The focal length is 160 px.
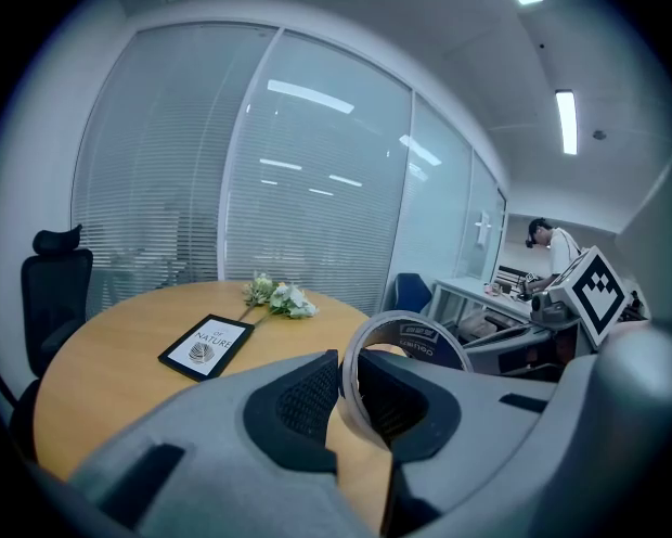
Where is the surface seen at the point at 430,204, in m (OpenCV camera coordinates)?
(0.777, -0.534, 1.180)

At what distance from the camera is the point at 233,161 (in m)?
0.631

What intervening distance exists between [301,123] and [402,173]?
2.420 ft

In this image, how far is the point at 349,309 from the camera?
2.160 feet

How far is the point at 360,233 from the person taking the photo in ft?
3.312

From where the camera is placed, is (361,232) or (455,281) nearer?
(361,232)

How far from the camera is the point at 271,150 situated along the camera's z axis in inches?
27.05

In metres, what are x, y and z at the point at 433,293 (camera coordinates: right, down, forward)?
(0.944, 0.239, 1.443)

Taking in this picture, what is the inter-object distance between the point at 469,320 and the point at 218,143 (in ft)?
11.402

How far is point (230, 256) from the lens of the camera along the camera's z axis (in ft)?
2.448

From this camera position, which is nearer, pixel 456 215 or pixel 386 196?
pixel 386 196

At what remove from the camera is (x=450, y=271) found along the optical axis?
1516 millimetres

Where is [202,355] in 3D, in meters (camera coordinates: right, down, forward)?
(-0.293, 0.187, 0.277)

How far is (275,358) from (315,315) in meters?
0.248

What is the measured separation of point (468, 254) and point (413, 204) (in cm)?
115.4

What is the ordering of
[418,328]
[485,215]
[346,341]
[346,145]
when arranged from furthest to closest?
1. [485,215]
2. [346,145]
3. [346,341]
4. [418,328]

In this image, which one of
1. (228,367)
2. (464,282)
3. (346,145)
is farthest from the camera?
(464,282)

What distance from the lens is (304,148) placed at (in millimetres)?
742

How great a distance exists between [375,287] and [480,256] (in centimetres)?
182.2

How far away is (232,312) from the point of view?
485 mm

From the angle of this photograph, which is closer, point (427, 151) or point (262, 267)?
point (262, 267)

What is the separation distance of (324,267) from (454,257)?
141.8 centimetres

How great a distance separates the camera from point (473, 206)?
1444 mm
